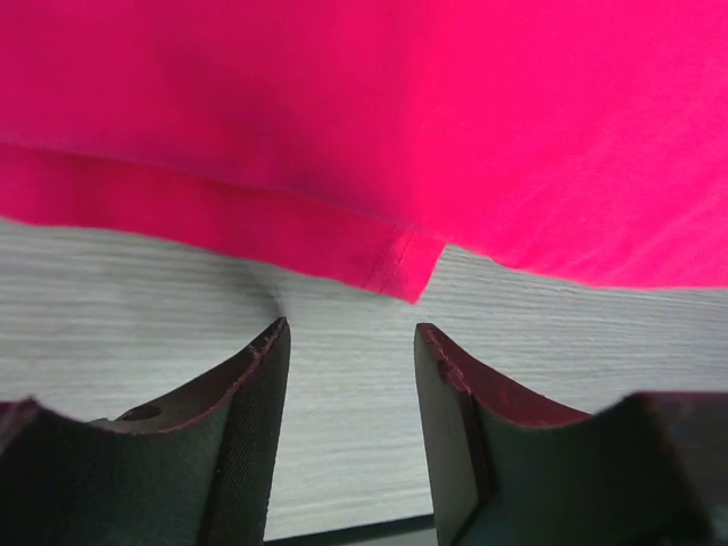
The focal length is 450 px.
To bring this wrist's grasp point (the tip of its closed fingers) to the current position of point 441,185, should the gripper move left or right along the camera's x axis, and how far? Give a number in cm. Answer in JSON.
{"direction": "right", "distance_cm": 2.7}

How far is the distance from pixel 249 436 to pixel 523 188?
0.359 ft

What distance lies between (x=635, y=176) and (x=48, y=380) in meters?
0.207

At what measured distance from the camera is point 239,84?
4.04 inches

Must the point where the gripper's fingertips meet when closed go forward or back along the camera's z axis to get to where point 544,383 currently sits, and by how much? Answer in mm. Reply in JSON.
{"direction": "forward", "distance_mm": 82}

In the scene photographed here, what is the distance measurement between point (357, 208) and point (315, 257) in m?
0.020

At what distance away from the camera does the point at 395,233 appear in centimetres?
14.2

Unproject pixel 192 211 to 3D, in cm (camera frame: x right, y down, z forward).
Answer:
(-4.5, -1.7, 11.7)

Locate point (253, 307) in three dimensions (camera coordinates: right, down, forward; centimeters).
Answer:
(-3.6, 1.0, 14.3)

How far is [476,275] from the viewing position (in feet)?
0.553

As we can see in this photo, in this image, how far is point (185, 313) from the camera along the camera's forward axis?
13.6 cm

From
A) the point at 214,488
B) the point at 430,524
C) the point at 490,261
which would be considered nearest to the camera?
the point at 214,488

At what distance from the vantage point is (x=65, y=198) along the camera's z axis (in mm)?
105

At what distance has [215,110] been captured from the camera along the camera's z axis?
10.4 centimetres

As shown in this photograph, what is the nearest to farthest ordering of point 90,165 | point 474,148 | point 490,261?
point 90,165, point 474,148, point 490,261

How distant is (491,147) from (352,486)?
0.593 ft

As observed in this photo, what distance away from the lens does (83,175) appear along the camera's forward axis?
0.104 m

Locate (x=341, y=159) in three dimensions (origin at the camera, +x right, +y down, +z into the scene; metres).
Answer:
(-0.006, -0.031, 0.120)

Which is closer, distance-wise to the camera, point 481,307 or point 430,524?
point 481,307

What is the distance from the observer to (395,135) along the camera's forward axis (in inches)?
4.77

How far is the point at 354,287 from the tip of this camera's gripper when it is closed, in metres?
0.014

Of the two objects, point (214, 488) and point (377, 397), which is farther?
point (377, 397)

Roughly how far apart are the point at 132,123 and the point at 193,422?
70 mm

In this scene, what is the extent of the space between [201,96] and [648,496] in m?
0.107

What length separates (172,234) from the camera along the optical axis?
0.391 ft

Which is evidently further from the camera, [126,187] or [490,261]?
[490,261]

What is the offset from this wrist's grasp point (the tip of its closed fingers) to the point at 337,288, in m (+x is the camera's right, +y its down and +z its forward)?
(-0.006, -0.014, 0.001)
